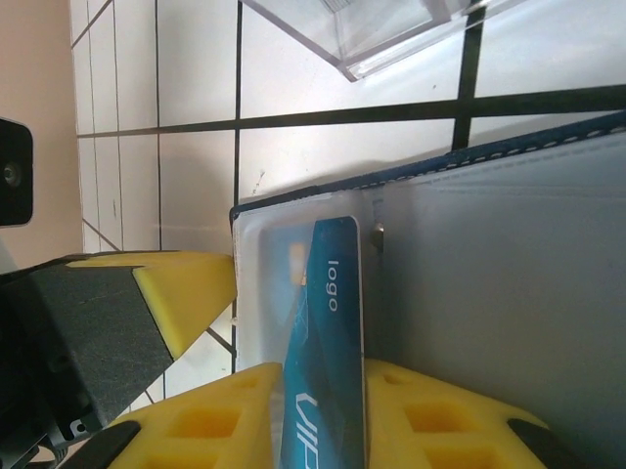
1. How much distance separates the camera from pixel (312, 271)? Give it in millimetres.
98 mm
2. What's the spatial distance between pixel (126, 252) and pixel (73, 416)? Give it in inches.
3.0 in
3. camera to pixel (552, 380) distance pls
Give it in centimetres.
7.1 cm
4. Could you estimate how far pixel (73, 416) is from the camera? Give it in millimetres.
136 mm
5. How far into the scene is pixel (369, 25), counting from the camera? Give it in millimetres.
99 mm
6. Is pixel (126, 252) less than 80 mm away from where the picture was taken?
No
